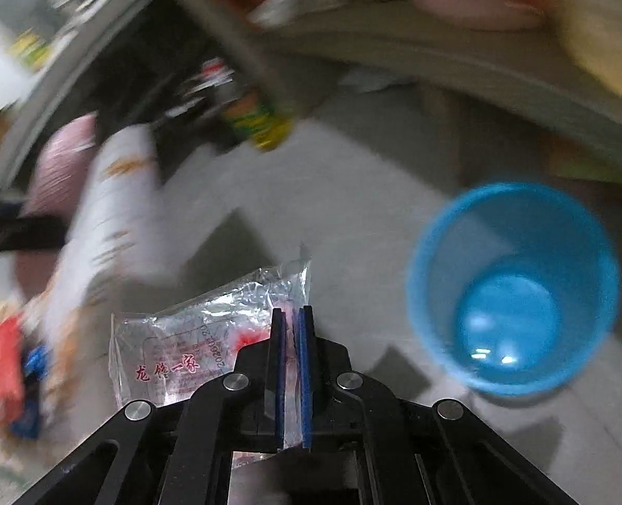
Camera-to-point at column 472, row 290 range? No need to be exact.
19 inches

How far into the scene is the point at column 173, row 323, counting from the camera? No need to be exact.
6 inches

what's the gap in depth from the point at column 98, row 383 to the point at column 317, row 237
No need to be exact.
24 inches

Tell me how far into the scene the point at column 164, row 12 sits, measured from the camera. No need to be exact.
36 inches

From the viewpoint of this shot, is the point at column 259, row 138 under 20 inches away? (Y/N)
N

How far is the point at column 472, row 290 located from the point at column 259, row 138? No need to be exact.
32 inches

